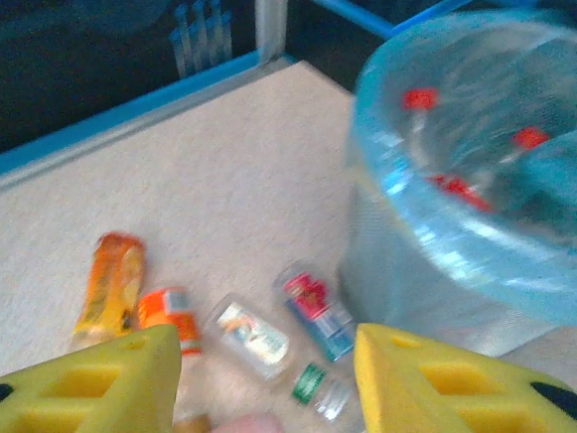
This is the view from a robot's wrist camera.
Looking through the camera, which side of the red-labelled bottle at pixel [318, 304] does the orange bottle at pixel [111, 285] not sit on, right or left?
=> right
If the camera were level and pointing due south, would the orange bottle at pixel [111, 285] be toward the east or west?
=> east
Were the red-labelled bottle at pixel [318, 304] moved across to the gripper's other side, would it appear right of the gripper in the image?
=> no
